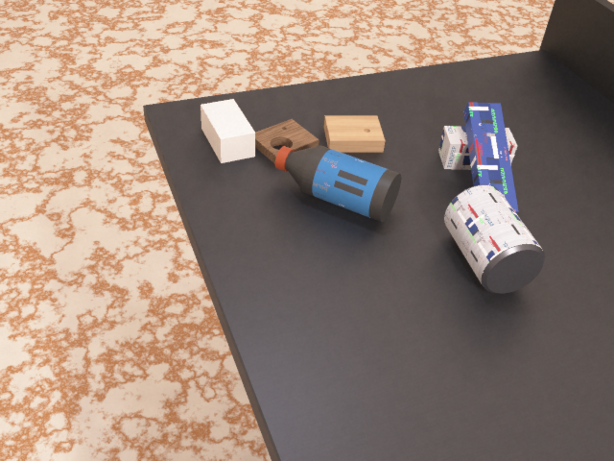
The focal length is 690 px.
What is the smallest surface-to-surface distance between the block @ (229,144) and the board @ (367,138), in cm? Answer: 10
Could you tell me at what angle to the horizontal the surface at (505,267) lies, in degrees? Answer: 90
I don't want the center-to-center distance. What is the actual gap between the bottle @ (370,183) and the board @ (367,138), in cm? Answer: 6
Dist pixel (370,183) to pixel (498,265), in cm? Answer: 18
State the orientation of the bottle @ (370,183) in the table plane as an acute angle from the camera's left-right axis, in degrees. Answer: 28
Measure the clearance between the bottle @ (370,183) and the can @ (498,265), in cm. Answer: 7
